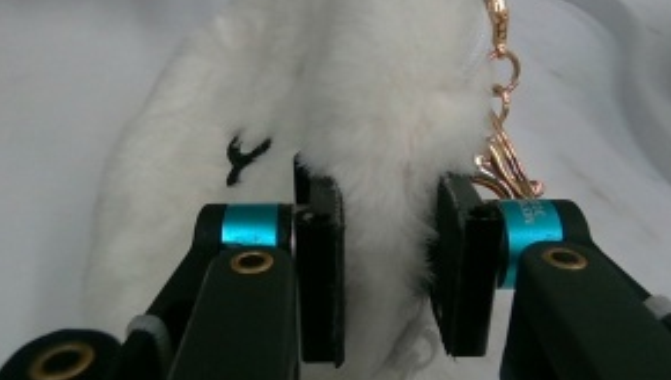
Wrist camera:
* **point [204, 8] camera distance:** 27.3 cm.
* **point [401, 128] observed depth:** 10.6 cm.
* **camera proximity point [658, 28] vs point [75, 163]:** Point [75, 163].
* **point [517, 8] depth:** 28.3 cm.
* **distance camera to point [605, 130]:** 22.0 cm.
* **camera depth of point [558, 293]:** 6.8 cm.
